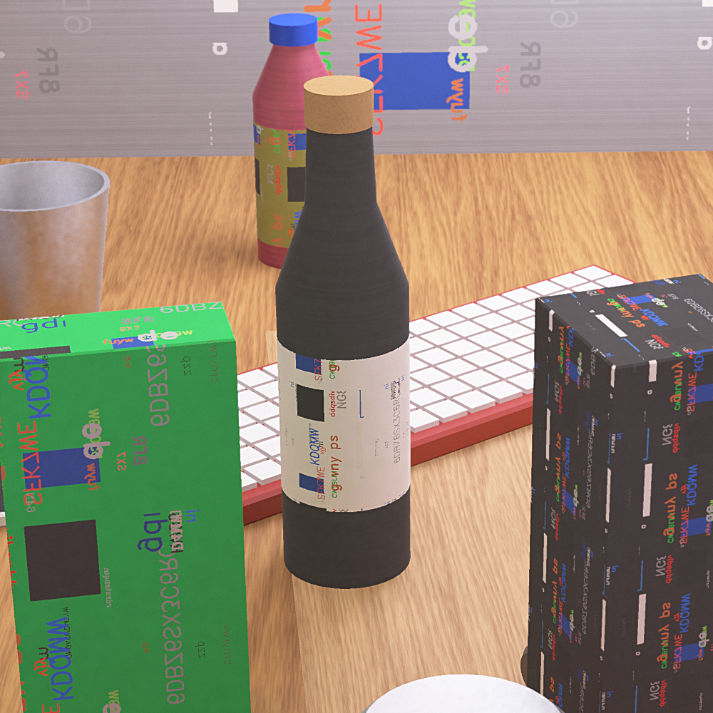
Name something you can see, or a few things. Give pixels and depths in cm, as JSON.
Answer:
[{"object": "bottle", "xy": [343, 358], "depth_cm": 93.5}]

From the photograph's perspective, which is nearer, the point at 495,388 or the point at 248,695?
the point at 248,695

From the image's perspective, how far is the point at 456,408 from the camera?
3.667ft

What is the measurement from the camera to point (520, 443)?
1117 mm

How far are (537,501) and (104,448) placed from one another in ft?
0.54

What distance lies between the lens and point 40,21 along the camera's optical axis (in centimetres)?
151.9

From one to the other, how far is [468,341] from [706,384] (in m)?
0.48

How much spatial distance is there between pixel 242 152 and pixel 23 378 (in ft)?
2.57

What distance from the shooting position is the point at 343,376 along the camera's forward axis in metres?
0.94

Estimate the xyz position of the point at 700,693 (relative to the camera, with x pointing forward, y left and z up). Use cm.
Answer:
(77.7, -12.5, -12.3)

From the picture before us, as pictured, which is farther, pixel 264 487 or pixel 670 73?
pixel 670 73

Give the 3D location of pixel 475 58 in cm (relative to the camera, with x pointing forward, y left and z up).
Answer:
(152.7, -8.5, 21.4)

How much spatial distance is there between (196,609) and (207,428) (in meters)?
0.08

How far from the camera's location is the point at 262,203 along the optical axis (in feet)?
4.41

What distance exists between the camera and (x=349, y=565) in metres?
0.98

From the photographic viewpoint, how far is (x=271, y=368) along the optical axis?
116.8 cm

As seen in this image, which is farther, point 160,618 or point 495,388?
point 495,388

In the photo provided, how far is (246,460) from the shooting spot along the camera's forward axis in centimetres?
106.6
